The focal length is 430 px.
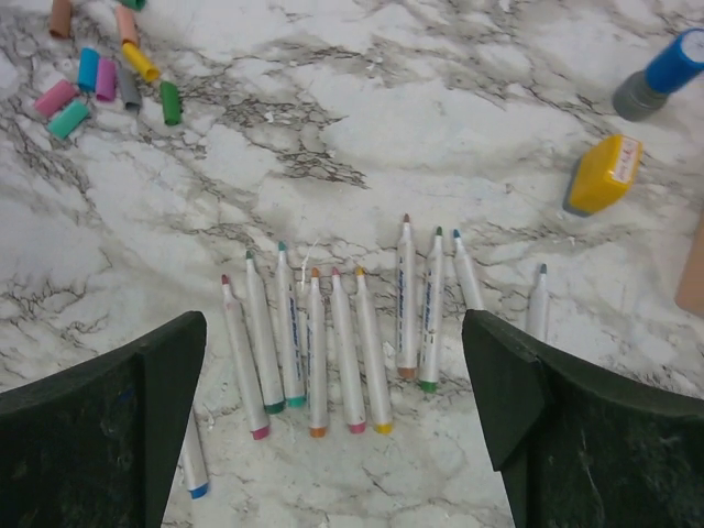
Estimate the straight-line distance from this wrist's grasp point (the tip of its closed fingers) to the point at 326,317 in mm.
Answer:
154

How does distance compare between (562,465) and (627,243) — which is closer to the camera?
(562,465)

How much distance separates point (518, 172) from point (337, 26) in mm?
179

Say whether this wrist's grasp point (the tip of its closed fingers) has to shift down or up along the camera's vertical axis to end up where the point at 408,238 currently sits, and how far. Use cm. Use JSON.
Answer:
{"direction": "up", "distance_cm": 3.8}

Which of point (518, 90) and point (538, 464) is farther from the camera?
point (518, 90)

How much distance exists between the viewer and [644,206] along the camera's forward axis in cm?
31.0

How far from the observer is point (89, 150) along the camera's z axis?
1.059 ft

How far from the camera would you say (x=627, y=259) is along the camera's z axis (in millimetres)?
304

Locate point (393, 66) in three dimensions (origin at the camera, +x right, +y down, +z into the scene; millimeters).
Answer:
(30, -152, 330)

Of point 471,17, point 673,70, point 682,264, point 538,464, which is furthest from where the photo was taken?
point 471,17

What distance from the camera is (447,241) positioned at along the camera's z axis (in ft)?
1.01

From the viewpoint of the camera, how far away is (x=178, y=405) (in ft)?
0.41

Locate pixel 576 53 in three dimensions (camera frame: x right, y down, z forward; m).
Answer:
(0.172, -0.164, 0.330)

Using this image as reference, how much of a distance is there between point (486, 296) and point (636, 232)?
0.390 feet

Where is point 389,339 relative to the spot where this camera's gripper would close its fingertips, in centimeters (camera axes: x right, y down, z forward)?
(3.2, 3.2, 15.0)

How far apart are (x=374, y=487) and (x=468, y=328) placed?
18.8cm

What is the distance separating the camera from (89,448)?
82 millimetres

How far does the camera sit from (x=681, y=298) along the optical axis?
296mm

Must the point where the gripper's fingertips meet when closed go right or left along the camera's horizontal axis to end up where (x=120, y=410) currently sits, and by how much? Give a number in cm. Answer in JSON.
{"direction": "left", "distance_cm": 4.4}

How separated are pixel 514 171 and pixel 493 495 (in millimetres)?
224

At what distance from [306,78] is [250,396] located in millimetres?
236

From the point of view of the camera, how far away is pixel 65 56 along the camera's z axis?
335 millimetres

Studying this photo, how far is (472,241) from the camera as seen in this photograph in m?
0.31

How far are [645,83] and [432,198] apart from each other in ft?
0.53

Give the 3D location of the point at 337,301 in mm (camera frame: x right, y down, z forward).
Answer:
(-12, 25, 297)

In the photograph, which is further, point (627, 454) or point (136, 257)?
point (136, 257)

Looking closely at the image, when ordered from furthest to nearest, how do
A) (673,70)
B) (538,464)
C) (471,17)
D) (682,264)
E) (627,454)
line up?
1. (471,17)
2. (682,264)
3. (673,70)
4. (538,464)
5. (627,454)
